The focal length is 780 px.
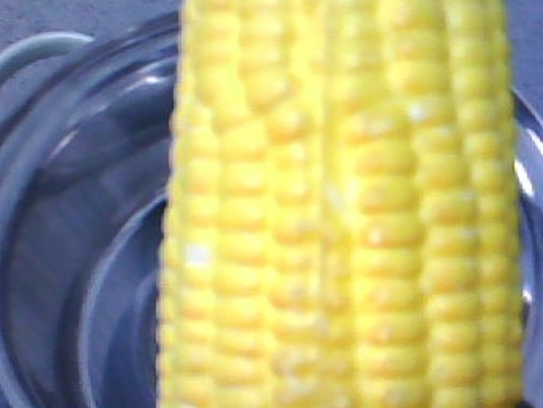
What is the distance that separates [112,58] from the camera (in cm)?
34.1

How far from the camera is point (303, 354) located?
7.9 centimetres

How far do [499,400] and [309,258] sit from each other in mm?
27

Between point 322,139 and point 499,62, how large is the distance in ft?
0.080

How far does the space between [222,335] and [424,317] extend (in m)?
0.021

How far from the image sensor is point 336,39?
0.274 feet

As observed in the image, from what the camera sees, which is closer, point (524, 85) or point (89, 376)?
point (89, 376)

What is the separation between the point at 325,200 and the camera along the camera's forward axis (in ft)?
0.266

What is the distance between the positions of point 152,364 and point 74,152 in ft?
0.344

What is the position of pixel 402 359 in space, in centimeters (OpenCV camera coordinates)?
(1.4, 1.6, 8.0)

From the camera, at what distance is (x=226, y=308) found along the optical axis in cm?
8.3

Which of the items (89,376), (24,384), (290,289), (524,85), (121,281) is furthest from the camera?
(524,85)

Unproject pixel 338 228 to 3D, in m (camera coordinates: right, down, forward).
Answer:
(0.007, 0.003, 0.081)

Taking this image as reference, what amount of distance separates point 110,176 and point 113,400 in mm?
101

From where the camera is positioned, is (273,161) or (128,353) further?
(128,353)

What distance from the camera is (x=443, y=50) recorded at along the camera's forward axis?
0.086 metres

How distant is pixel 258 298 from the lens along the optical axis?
82 millimetres

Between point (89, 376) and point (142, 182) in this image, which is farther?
point (142, 182)

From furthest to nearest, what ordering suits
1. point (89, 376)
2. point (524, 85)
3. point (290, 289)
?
point (524, 85) > point (89, 376) > point (290, 289)

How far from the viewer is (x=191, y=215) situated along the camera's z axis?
0.284 ft

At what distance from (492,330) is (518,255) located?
0.010 m

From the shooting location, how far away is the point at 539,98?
485mm

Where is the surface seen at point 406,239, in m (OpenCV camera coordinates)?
(0.014, 0.004, 0.081)
